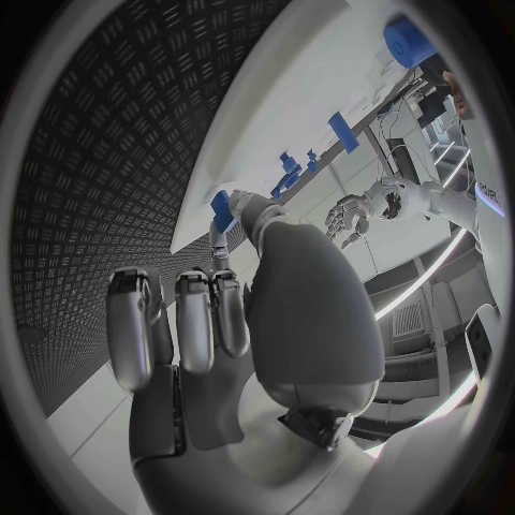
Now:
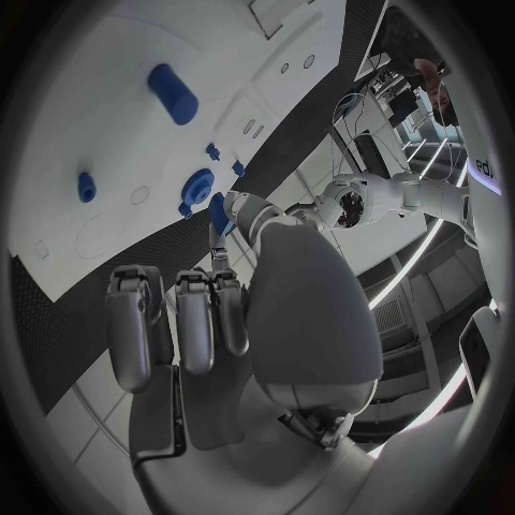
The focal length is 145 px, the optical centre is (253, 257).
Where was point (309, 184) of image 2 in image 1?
[341, 178]
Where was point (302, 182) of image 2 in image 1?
[334, 177]
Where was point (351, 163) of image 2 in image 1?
[384, 164]
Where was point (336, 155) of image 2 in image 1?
[370, 153]
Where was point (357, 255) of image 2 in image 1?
[383, 253]
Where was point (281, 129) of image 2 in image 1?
hidden
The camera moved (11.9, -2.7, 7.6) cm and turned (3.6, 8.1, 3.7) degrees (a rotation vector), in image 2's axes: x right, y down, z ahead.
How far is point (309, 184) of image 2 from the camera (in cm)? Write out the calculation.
In image 1: (341, 178)
Lens distortion: too large to triangulate
Depth by eye ≈ 134.6 cm
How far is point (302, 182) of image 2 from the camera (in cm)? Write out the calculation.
In image 1: (334, 177)
Lens distortion: too large to triangulate
Depth by eye ≈ 136.5 cm
